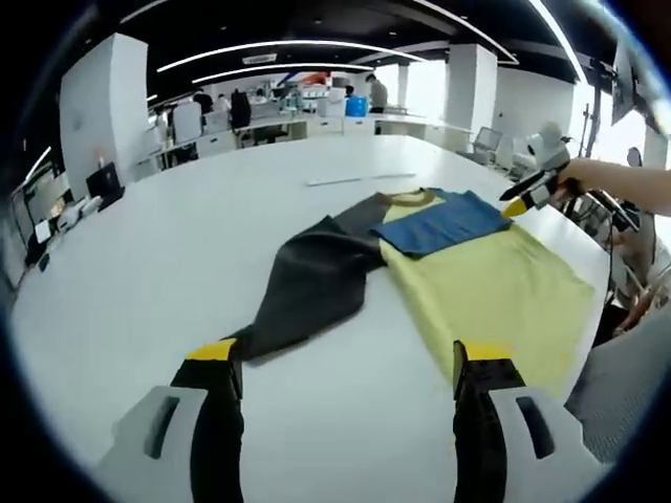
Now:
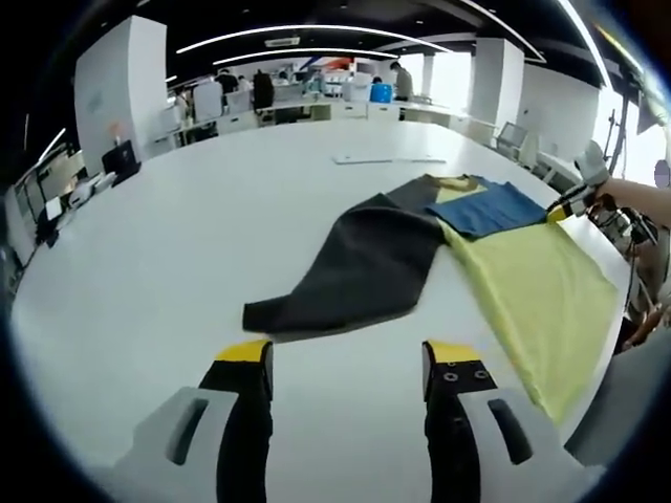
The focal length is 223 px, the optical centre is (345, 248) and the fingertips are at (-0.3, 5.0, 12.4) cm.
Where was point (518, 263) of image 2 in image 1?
[468, 274]
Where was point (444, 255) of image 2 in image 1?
[382, 277]
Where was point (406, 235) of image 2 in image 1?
[345, 259]
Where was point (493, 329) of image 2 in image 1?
[429, 349]
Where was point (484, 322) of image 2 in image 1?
[422, 342]
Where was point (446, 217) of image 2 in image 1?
[390, 237]
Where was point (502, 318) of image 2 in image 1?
[440, 337]
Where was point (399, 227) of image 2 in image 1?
[339, 252]
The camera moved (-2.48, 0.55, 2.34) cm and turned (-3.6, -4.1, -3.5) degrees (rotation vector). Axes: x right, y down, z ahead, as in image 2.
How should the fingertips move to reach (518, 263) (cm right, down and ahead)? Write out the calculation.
Same point in image 1: (468, 274)
Lens distortion: too large to triangulate
Depth by eye: about 22.6 cm
Right of the camera: about 22.7 cm
Down from the camera: about 2.0 cm
From the fingertips = (right, down, depth) - fingertips = (22.7, 2.0, 22.6) - (-0.3, 5.0, 12.4) = (23.0, -3.0, 10.2) cm
Is that point where the fingertips would close? no
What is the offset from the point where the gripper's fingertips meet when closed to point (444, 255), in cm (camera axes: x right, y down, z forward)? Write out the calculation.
Same point in image 1: (382, 277)
Lens distortion: too large to triangulate
Depth by eye: about 24.0 cm
Right of the camera: about 11.4 cm
Down from the camera: about 0.8 cm
From the fingertips = (right, down, depth) - fingertips = (11.4, 0.8, 24.0) - (-0.3, 5.0, 12.4) = (11.7, -4.2, 11.6) cm
Is that point where the fingertips would close? no
